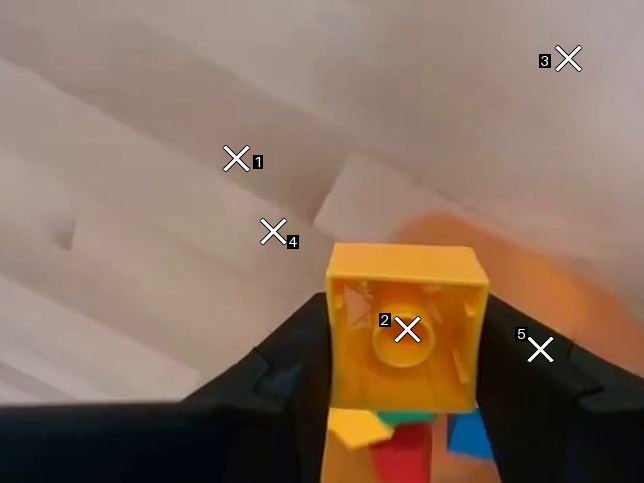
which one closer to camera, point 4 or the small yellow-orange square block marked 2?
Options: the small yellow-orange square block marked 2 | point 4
the small yellow-orange square block marked 2
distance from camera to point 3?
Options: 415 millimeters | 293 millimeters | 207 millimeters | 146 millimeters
146 millimeters
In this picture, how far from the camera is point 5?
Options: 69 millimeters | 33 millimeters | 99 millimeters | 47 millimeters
69 millimeters
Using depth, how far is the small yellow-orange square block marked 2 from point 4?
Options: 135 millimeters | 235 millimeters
135 millimeters
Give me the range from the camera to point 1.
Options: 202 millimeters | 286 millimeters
202 millimeters
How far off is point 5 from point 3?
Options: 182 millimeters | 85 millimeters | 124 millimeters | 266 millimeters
124 millimeters
